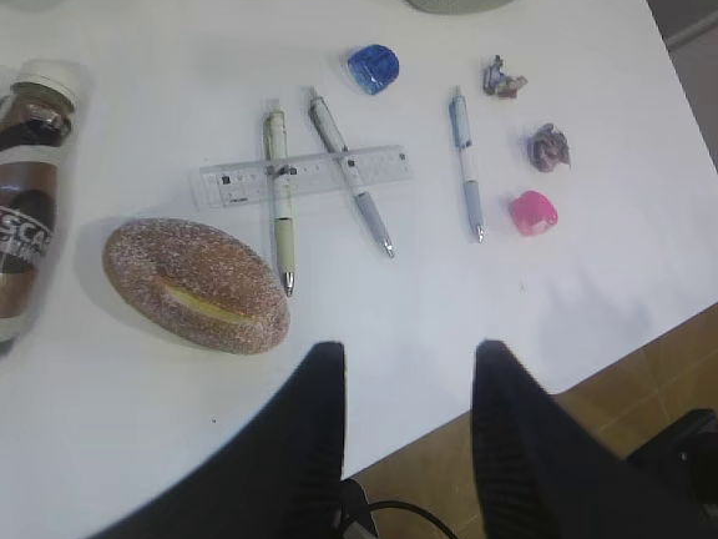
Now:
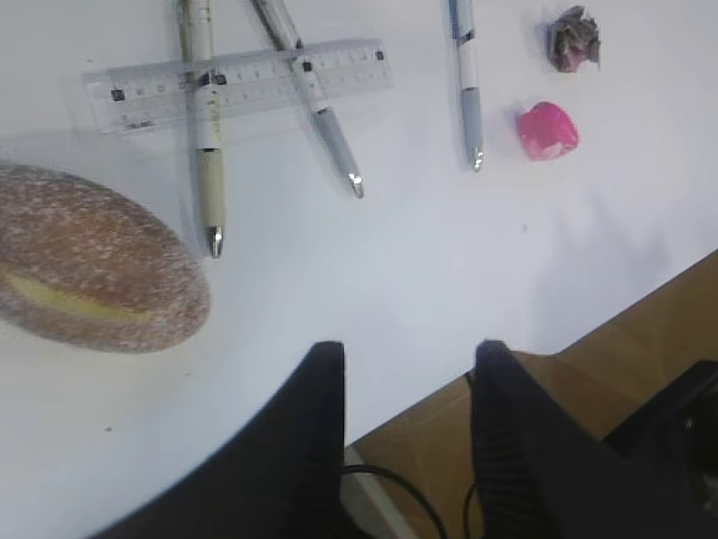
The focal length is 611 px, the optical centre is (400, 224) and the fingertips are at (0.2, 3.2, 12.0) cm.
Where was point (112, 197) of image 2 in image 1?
[232, 237]
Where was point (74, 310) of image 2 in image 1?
[206, 311]
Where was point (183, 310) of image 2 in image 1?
[273, 321]
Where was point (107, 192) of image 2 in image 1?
[229, 235]
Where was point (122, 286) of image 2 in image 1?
[239, 294]
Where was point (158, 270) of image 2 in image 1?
[261, 286]
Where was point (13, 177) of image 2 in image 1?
[170, 223]
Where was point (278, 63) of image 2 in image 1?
[331, 160]
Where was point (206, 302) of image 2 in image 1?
[287, 318]
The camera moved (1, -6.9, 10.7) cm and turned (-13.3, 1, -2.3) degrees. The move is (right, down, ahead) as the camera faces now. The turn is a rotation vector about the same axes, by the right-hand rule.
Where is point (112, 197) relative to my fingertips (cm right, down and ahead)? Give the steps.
Match in image 1: (232, 237)
Lens distortion: small
Corrected for the turn = (232, 237) rotated by (13.3, -1, 2.3) degrees = (219, 86)
Disparity in y = 86 − 197 = -111 px
Pixels from centre = 86 − 224 = -138 px
Depth = (focal length × move down − pixels from centre × move ahead) / disparity = (611 × (-6.9) − (-138) × 10.7) / (-111) = (-4215.9 − (-1476.6)) / (-111) = -2739.3 / (-111) = 24.7 cm
Right of the camera = (x − centre x) × depth / focal length = (112 − 400) × 24.7 / 611 = -11.6 cm
Down from the camera = (y − centre y) × depth / focal length = (197 − 224) × 24.7 / 611 = -1.1 cm
From the fingertips = (right, down, depth) − fingertips = (-11.6, -1.1, 24.7) − (0.2, 3.2, 12.0) = (-11.8, -4.3, 12.7) cm
Between the fingers? no
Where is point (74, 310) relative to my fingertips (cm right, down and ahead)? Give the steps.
Match in image 1: (206, 311)
Lens distortion: small
Corrected for the turn = (206, 311) rotated by (13.3, -1, 2.3) degrees = (195, 160)
Disparity in y = 160 − 310 = -150 px
Pixels from centre = 160 − 224 = -64 px
Depth = (focal length × move down − pixels from centre × move ahead) / disparity = (611 × (-6.9) − (-64) × 10.7) / (-150) = (-4215.9 − (-684.8)) / (-150) = -3531.1 / (-150) = 23.5 cm
Right of the camera = (x − centre x) × depth / focal length = (74 − 400) × 23.5 / 611 = -12.5 cm
Down from the camera = (y − centre y) × depth / focal length = (310 − 224) × 23.5 / 611 = 3.3 cm
From the fingertips = (right, down, depth) − fingertips = (-12.5, 3.3, 23.5) − (0.2, 3.2, 12.0) = (-12.7, 0.1, 11.5) cm
Between the fingers? no
